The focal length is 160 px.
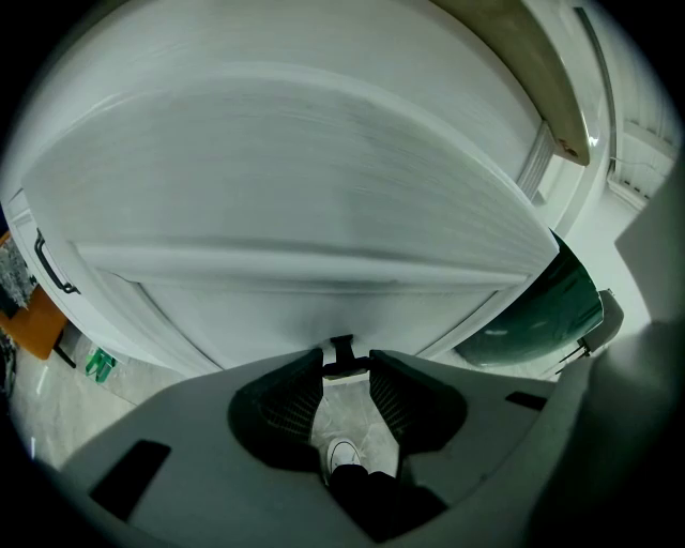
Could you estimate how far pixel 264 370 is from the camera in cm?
6.3

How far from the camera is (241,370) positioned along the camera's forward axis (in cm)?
5.9

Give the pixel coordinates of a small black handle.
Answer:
[343, 352]

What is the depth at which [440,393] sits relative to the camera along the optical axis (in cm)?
4.5
